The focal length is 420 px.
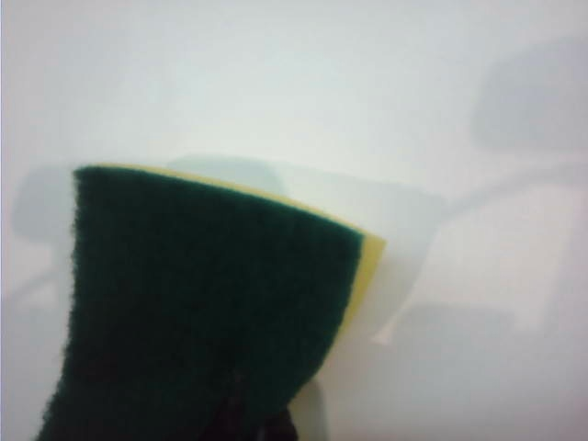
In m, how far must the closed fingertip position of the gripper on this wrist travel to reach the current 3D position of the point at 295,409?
0.029

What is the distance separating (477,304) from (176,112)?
10.0 cm

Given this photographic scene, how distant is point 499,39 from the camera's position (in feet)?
0.358

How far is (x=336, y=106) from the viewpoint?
0.383ft

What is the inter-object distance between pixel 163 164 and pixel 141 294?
46mm

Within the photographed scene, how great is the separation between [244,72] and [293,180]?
0.114ft

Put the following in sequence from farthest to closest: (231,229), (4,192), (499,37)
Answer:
(4,192), (499,37), (231,229)

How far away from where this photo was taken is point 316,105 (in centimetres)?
11.8

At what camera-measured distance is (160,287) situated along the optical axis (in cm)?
9.3

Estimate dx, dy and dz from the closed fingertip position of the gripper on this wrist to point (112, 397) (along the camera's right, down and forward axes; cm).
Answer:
(-3.5, 0.5, 0.4)

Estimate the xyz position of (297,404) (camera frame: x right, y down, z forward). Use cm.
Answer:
(-0.1, 5.2, 11.8)

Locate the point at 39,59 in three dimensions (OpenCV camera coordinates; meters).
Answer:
(-0.083, -0.051, 0.133)

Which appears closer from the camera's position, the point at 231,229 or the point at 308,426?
the point at 231,229

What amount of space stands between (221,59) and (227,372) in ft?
0.283

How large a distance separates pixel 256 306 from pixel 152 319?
0.025 metres

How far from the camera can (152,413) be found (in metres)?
0.096

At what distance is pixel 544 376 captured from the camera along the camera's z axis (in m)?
0.107

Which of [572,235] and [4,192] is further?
[4,192]

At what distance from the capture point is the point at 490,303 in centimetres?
11.0

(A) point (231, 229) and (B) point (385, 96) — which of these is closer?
(A) point (231, 229)

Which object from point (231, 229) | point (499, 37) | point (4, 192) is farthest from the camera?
point (4, 192)

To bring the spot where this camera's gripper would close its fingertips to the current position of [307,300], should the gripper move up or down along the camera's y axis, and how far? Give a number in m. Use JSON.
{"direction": "up", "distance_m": 0.020}

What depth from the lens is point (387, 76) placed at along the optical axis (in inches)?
4.50

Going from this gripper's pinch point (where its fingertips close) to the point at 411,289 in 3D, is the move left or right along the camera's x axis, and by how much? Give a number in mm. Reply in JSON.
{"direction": "right", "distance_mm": 39}

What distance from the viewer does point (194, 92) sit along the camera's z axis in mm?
124

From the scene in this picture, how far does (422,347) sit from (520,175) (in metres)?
0.052

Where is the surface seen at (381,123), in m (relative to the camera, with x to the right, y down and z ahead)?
(0.023, -0.026, 0.115)
